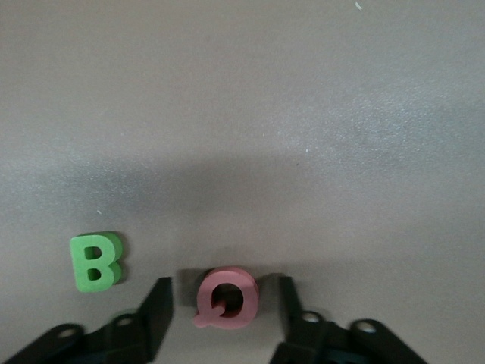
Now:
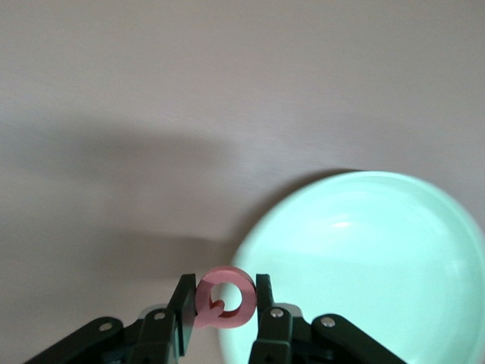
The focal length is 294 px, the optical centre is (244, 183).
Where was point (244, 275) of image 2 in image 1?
moved
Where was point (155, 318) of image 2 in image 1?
on the gripper
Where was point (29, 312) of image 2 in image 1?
out of view
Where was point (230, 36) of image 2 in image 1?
out of view
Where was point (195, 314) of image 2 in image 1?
on the gripper
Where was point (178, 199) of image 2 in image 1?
out of view
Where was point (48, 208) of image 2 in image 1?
out of view
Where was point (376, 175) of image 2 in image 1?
out of view
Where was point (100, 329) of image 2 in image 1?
on the gripper
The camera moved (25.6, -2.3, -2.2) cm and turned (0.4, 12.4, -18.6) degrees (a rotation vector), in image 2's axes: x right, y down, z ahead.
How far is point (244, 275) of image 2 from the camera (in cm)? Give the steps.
Same point in image 1: it moved, so can't triangulate
Depth by eye ≈ 15.0 cm
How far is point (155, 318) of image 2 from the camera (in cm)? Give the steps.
Same point in image 1: it moves with the camera, so can't triangulate
Depth by eye ≈ 11.5 cm
